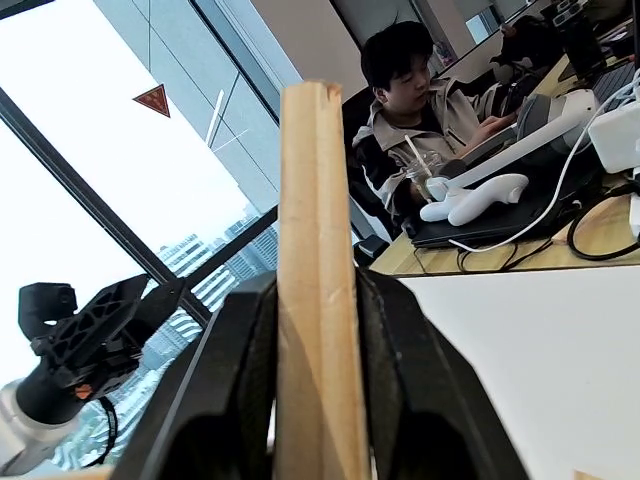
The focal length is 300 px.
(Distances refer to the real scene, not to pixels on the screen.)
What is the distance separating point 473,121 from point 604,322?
0.983 m

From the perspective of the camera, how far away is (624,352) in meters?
0.248

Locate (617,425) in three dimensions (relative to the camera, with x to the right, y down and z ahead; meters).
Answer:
(0.213, 0.120, 0.213)

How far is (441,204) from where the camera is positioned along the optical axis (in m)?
0.620

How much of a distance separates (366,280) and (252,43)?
1.906 meters

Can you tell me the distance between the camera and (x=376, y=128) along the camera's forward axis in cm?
108.9

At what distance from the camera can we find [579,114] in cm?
47.1

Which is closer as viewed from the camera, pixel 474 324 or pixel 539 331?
pixel 539 331

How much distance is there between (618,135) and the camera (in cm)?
38.3

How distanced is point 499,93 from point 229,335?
1301 millimetres

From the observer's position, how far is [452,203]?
58.7 cm

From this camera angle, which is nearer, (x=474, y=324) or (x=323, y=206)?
(x=323, y=206)

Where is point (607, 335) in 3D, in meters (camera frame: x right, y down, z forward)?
(0.256, 0.069, 0.269)

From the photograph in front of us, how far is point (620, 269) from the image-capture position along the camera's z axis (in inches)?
12.26

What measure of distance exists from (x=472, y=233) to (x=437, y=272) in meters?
0.089

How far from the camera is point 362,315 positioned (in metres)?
0.080

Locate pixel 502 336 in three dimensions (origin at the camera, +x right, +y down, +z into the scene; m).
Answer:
(0.204, 0.088, 0.341)

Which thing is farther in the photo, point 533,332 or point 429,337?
point 533,332

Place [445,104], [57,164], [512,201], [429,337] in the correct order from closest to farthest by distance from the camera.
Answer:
[429,337], [512,201], [445,104], [57,164]

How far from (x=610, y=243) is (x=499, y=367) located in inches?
8.21

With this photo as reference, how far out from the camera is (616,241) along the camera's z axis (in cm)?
35.1

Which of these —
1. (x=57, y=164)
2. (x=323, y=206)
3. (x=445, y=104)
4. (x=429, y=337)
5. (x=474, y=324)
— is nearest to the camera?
(x=429, y=337)

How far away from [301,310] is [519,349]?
327mm
